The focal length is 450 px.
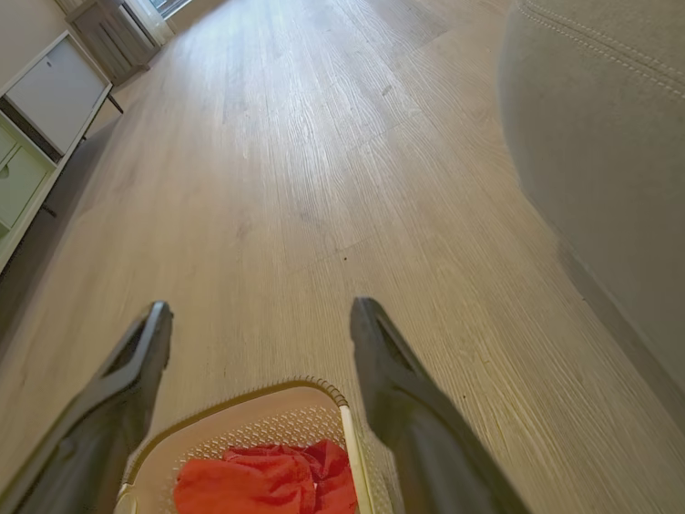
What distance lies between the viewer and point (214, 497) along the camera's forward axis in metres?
0.502

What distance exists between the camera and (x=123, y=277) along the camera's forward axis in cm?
118.4

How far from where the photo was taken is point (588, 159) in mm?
352

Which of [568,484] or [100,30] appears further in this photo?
[100,30]

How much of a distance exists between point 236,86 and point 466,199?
1.325 meters

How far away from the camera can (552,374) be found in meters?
0.558

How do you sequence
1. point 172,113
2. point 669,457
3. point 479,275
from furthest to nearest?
point 172,113, point 479,275, point 669,457

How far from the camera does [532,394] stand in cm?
55.4

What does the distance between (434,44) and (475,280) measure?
0.783 meters

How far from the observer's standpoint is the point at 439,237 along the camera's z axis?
0.766m

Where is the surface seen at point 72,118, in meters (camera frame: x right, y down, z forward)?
(-1.260, -0.654, 1.910)

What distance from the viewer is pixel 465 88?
1005 mm

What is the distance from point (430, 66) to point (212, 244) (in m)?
0.690

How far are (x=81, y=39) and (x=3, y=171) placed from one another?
6.996ft

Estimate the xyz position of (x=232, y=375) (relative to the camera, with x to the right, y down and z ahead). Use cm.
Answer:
(-18.9, 20.7, 76.8)

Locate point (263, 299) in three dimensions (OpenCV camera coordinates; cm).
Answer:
(-15.1, 8.3, 86.1)

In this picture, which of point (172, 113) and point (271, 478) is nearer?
point (271, 478)

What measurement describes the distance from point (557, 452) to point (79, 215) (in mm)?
1814

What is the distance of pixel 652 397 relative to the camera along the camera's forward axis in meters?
0.503

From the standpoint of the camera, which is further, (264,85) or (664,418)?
(264,85)

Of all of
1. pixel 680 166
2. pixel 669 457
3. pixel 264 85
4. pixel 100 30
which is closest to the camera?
pixel 680 166

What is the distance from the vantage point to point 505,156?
0.821 metres

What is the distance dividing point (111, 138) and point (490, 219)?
7.210 feet
